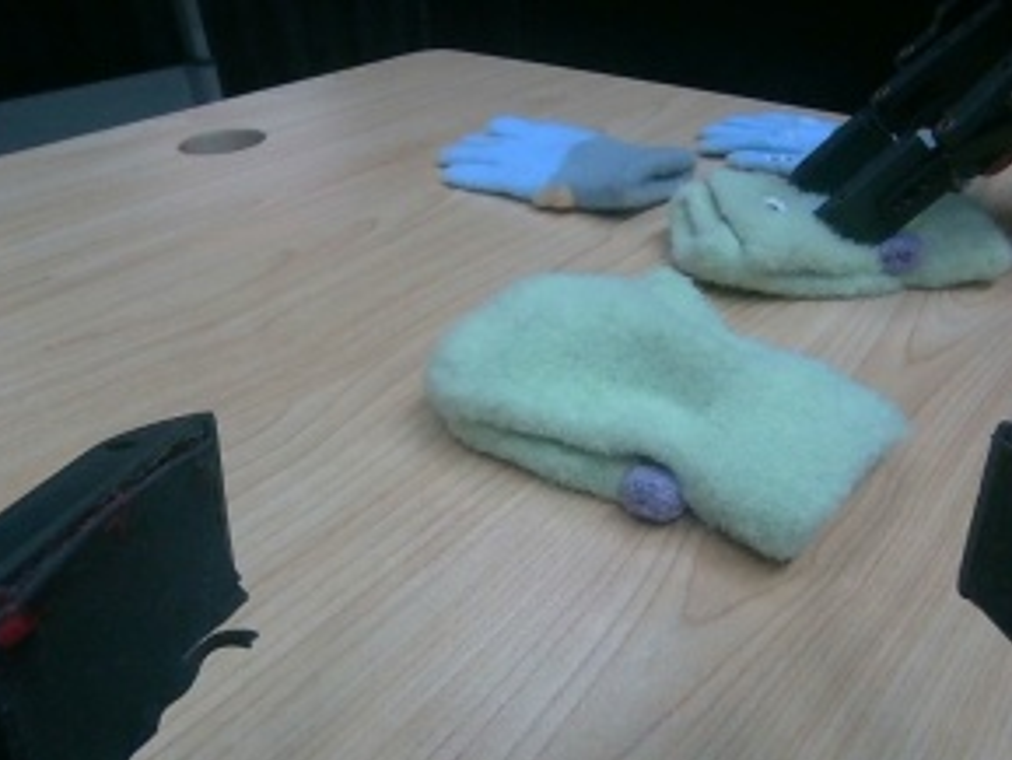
longest extent of the pale green fleece mitten at pixel [593, 376]: 4.2 inches.
the pale green fleece mitten at pixel [593, 376] depth value: 7.6 inches.
